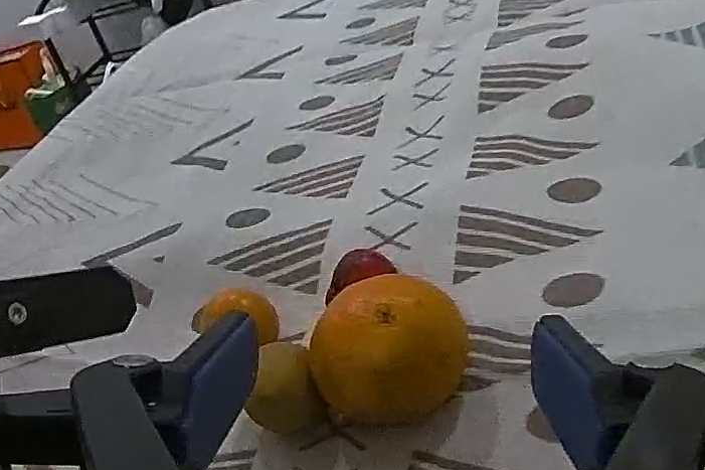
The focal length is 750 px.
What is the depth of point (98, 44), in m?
2.046
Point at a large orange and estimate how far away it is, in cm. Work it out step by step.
Location: (389, 347)
Endpoints: (309, 349), (468, 349)
Size in pixels = 468 − 309 = 159 px
Real size ≈ 4.2 cm
Distance from the camera = focal length × real size ÷ size in pixels = 750 × 4.2 ÷ 159 = 19.8 cm
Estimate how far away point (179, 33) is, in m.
0.552
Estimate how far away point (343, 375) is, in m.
0.188
